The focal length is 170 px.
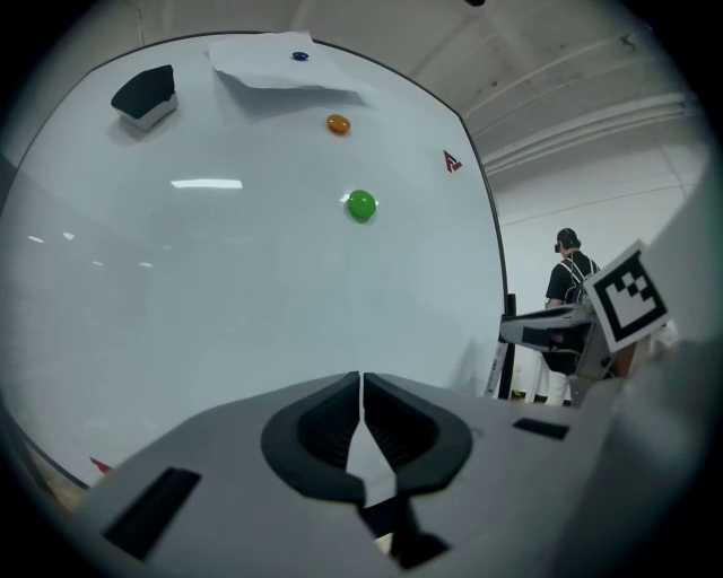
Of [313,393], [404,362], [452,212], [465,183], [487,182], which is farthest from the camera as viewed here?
[487,182]

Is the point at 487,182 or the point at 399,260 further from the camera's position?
the point at 487,182

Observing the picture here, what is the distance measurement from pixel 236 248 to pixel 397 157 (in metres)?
0.228

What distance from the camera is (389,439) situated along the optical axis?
2.97 inches

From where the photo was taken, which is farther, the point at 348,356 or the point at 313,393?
the point at 348,356

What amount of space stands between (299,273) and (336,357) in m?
0.079

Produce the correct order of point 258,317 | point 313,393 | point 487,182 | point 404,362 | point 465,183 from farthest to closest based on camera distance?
point 487,182 → point 465,183 → point 404,362 → point 258,317 → point 313,393

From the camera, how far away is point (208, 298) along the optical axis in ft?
0.344

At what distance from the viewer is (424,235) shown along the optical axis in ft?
0.668

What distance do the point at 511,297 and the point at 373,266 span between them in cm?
34.4

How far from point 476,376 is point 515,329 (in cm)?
12.9

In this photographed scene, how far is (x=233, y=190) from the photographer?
0.115 m

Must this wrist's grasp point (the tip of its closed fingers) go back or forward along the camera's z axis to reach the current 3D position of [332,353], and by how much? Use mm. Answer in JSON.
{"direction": "forward", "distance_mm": 34}

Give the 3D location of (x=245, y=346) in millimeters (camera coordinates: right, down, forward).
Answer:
(-90, 44, 114)

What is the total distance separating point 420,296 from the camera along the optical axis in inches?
7.56

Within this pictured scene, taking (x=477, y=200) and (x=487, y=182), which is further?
(x=487, y=182)

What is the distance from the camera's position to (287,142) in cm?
13.7

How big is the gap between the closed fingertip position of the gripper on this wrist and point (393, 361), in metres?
0.069

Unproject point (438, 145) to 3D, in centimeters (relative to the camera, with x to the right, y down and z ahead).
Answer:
(15.1, -28.2, 25.7)

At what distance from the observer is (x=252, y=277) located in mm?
121

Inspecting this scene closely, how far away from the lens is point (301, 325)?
0.134 m

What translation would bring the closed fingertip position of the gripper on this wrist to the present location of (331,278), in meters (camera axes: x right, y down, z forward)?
(-0.034, -0.063, 0.039)

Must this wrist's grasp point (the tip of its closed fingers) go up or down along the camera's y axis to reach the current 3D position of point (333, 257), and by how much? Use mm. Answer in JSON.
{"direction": "up", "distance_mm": 82}

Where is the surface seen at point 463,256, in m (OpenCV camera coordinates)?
(0.159, -0.051, 0.240)

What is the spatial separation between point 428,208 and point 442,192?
0.058 metres

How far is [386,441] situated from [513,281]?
257.1 cm

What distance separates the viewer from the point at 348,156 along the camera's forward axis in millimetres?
167
